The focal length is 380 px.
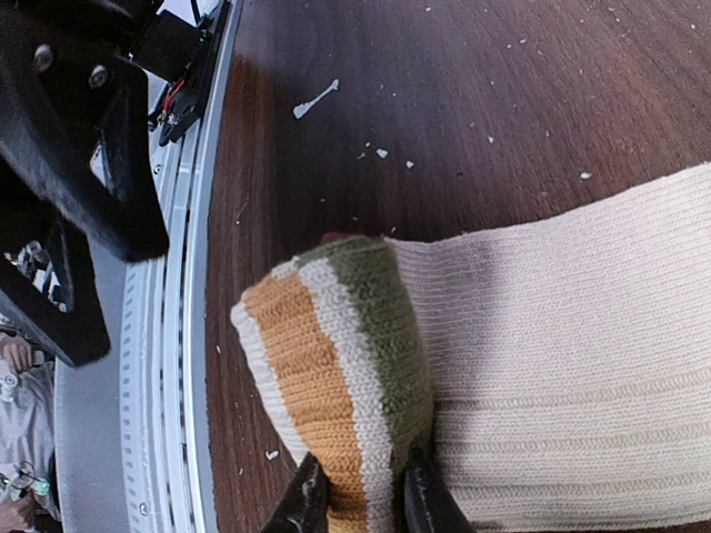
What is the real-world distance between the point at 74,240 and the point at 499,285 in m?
0.128

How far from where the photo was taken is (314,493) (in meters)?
0.070

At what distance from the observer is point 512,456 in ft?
0.268

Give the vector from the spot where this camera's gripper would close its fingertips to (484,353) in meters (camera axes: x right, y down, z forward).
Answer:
(0.032, -0.031, 0.004)

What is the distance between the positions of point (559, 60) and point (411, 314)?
97 millimetres

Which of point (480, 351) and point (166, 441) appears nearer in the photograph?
point (480, 351)

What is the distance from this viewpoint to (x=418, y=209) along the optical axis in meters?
0.123

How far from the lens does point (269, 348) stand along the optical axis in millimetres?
80

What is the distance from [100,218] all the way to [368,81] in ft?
0.419

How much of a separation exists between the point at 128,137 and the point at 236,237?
108 millimetres

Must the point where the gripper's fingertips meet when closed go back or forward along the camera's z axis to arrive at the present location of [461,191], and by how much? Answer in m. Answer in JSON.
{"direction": "forward", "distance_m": 0.022}

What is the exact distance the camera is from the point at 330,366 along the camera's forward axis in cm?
7.2

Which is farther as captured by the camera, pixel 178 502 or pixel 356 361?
pixel 178 502

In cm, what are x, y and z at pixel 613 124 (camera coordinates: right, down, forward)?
(7.2, -4.0, 8.6)

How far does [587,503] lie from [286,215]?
15.4cm

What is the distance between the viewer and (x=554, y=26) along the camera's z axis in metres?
0.102

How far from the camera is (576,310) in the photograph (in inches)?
3.29

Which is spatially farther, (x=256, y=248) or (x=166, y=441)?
(x=166, y=441)

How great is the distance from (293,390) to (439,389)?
0.043m

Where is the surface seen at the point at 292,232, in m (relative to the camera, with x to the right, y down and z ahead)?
(-0.029, -0.013, 0.160)

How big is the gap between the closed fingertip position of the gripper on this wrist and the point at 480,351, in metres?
0.044

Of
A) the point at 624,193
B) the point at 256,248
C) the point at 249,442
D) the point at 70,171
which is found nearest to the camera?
the point at 70,171

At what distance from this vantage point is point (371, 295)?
0.073 metres

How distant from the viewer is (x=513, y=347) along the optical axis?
0.091 metres

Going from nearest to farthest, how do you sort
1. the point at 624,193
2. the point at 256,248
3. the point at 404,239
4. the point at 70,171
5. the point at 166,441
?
the point at 70,171
the point at 624,193
the point at 404,239
the point at 256,248
the point at 166,441

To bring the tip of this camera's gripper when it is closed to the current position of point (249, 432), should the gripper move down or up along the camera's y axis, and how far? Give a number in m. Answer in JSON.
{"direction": "down", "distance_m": 0.019}

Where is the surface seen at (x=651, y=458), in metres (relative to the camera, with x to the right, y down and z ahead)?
(0.068, 0.046, 0.062)
